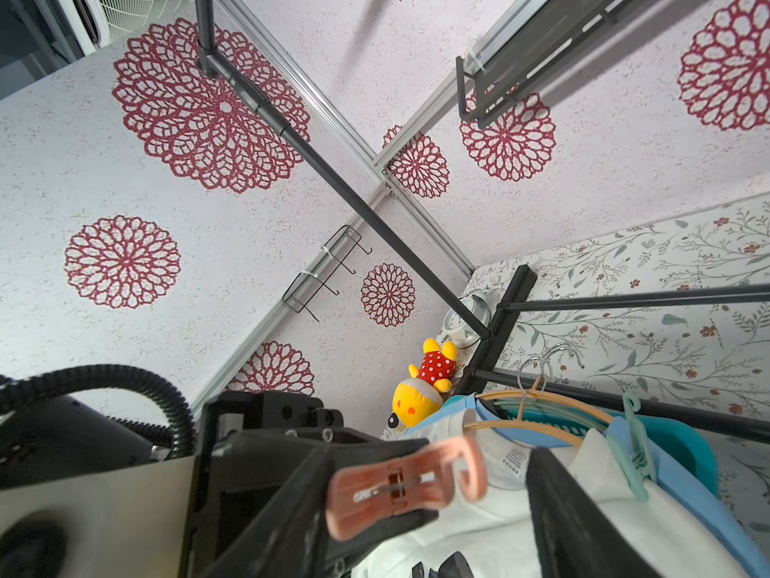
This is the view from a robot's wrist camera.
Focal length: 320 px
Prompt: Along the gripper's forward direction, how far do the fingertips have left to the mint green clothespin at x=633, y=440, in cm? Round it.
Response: That'd be 11 centimeters.

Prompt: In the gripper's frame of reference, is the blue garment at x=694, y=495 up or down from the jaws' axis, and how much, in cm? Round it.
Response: In the end effector's frame, the vertical correction needed to align with the blue garment at x=694, y=495 is 13 centimeters down.

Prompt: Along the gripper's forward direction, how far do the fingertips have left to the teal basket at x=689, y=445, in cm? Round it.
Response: That'd be 12 centimeters.

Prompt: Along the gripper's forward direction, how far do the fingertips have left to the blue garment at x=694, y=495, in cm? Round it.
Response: That'd be 8 centimeters.

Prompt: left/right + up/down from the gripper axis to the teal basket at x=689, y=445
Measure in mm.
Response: Aligning the claw with the teal basket at x=689, y=445 in the gripper's own frame takes 208 millimeters to the right and 139 millimeters down.

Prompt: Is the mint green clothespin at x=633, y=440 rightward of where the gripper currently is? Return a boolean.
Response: True

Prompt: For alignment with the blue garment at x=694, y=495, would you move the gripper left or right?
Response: I'm going with right.

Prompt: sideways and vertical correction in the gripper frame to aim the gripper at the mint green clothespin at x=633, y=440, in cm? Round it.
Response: Move the gripper 16 centimeters to the right and 13 centimeters down.

